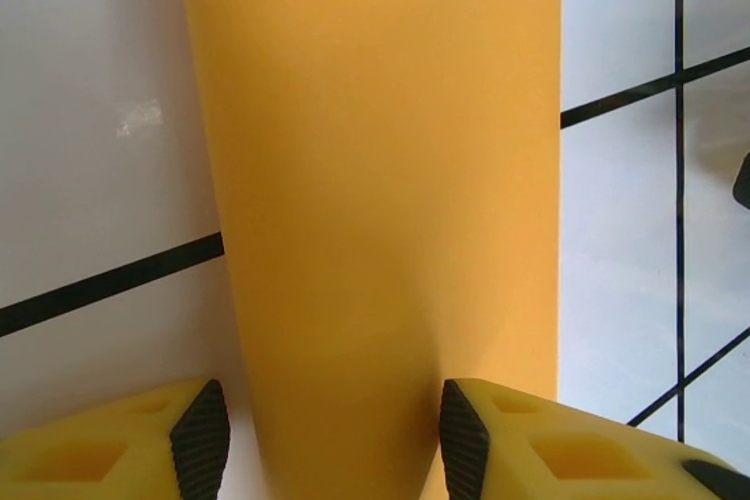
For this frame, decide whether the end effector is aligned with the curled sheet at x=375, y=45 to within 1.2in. nope
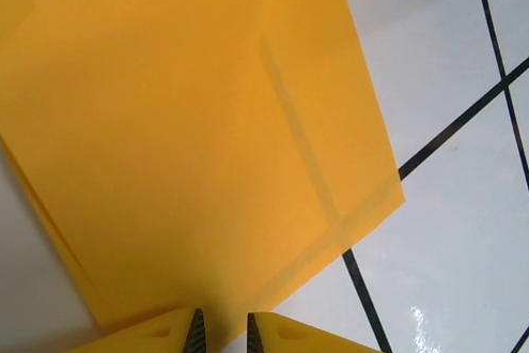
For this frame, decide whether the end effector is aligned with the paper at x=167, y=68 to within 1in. nope
